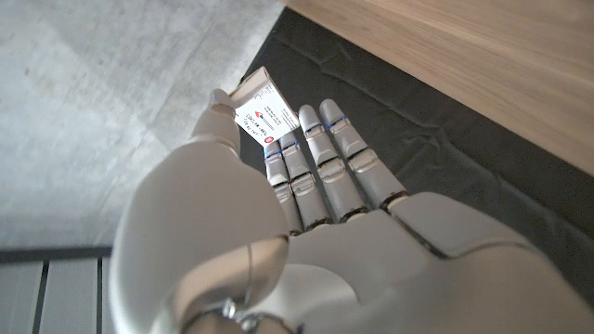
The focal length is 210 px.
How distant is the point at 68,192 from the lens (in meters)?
0.87

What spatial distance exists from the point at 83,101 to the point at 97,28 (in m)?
0.24

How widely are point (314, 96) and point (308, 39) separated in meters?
0.14

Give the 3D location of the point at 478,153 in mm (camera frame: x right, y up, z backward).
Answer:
(323, 30, -358)

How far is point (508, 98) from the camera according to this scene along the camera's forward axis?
0.34 metres

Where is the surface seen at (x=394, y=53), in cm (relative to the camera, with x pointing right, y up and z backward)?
(21.1, 22.5, -42.5)

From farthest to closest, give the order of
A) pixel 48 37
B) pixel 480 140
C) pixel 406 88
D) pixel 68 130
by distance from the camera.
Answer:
pixel 68 130, pixel 48 37, pixel 406 88, pixel 480 140

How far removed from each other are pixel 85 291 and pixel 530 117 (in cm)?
164.1

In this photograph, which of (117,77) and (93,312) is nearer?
(117,77)

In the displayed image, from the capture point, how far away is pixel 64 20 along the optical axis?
56.7cm

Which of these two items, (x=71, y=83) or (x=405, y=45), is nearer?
(x=405, y=45)

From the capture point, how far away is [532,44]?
0.806ft

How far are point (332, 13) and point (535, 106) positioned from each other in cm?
38.5

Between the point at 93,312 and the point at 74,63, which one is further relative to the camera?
the point at 93,312

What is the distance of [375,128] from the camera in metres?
0.44

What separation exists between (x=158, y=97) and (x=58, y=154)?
1.408 feet

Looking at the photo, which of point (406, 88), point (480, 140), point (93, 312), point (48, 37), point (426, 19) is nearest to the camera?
point (426, 19)

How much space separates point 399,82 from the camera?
1.383 feet

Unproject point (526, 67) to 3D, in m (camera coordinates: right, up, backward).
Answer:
(0.313, 0.130, -0.277)

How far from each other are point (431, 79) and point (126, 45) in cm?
83.5

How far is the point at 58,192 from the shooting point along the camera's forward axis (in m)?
0.86

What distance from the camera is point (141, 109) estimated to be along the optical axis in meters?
0.75

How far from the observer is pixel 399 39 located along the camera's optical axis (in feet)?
1.25
